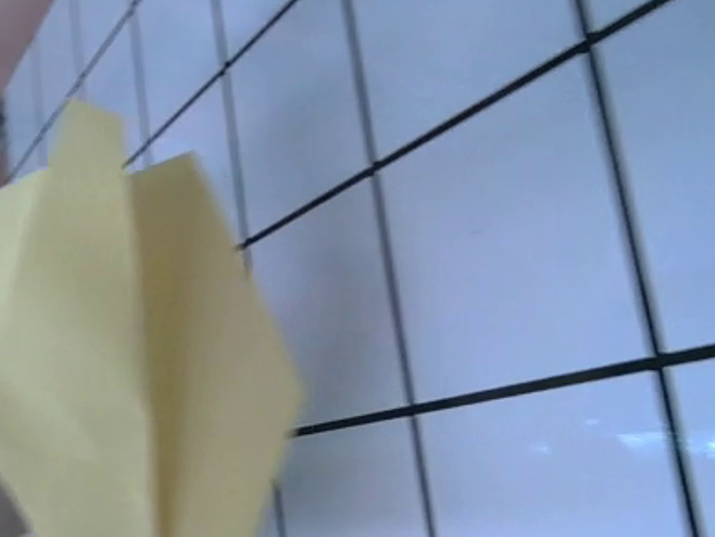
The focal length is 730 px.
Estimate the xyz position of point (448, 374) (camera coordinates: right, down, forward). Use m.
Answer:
(0.033, 0.040, 0.268)

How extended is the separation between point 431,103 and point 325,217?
73 mm

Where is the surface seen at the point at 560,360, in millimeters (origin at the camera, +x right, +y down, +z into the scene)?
(64, 30, 234)

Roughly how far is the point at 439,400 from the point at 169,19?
31.1 cm

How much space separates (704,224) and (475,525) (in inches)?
4.95

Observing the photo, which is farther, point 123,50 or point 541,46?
point 123,50

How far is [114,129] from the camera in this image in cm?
19.8

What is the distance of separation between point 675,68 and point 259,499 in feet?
0.567

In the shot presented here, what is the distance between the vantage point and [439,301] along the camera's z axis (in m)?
0.274

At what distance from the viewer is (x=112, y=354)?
0.201 m

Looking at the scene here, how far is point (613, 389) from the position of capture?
0.719 ft

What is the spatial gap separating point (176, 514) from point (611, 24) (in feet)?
0.642

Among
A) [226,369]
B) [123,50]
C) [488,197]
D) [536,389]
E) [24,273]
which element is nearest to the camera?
[24,273]

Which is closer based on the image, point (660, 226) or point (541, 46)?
point (660, 226)

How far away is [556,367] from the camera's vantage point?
0.768 ft

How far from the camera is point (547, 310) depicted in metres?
0.239

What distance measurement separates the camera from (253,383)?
0.220 metres

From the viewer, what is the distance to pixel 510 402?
0.808 feet

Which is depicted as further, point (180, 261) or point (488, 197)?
point (488, 197)

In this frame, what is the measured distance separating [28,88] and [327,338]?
1.633ft

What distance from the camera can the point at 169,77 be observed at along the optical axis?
1.484 ft

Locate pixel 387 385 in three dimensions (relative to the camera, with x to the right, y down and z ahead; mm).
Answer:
(12, 48, 291)

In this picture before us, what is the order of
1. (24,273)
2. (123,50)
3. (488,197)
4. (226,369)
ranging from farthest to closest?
(123,50) → (488,197) → (226,369) → (24,273)
